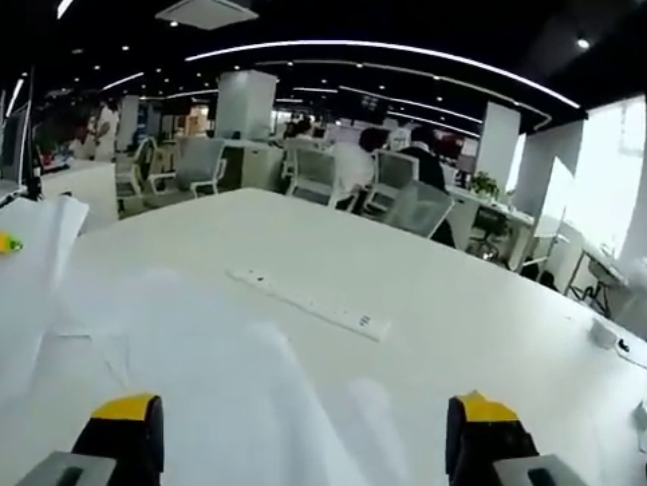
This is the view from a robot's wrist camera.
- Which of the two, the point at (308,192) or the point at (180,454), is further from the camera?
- The point at (308,192)
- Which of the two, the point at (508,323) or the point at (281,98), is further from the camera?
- The point at (281,98)
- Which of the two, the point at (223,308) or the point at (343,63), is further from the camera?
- The point at (343,63)
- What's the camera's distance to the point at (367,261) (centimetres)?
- 65.2 cm
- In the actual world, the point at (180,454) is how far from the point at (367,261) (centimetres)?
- 54.8 cm
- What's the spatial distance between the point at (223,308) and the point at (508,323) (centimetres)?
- 56.8 cm
